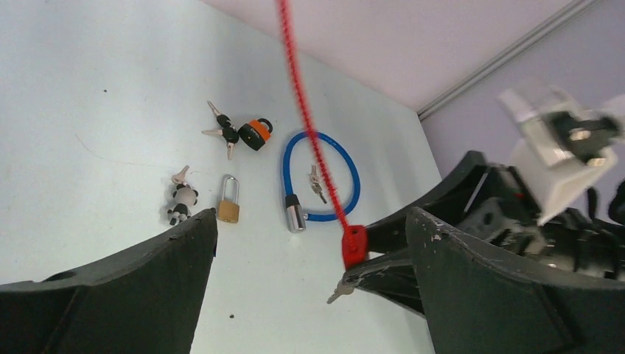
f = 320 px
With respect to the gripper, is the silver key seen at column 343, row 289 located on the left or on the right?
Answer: Looks like right.
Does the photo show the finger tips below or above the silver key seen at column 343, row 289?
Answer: In the photo, the finger tips are above the silver key seen at column 343, row 289.
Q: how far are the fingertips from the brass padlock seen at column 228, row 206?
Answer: Approximately 31.8 cm.
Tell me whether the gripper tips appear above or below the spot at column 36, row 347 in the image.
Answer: The gripper tips appear above the spot at column 36, row 347 in the image.
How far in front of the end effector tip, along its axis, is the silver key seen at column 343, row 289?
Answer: It's 1.1 cm.
